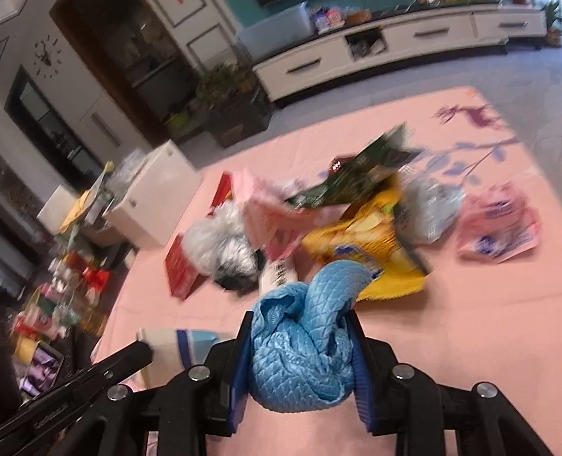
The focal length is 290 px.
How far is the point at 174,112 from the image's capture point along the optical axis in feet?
9.93

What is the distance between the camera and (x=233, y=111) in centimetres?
168.4

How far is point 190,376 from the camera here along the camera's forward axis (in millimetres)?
72

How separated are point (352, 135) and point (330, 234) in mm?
269

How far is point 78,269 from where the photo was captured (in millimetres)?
566

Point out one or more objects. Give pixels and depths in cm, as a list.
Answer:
- crumpled blue cloth (303, 340): 8.8 cm

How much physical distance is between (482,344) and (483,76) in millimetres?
1575

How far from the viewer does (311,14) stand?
55.45 inches

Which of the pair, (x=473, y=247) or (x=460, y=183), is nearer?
(x=473, y=247)

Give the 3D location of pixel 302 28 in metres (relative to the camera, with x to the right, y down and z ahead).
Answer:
(0.104, -1.234, 1.444)

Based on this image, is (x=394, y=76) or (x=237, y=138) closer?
(x=394, y=76)

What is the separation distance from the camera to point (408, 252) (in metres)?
0.18

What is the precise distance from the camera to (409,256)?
179 mm

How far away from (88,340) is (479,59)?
216.4cm

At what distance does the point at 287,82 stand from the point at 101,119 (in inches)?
78.02

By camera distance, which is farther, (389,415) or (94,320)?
(94,320)

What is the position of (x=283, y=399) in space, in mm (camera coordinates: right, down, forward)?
(0, 56, 82)

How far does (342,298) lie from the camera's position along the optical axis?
0.10 m
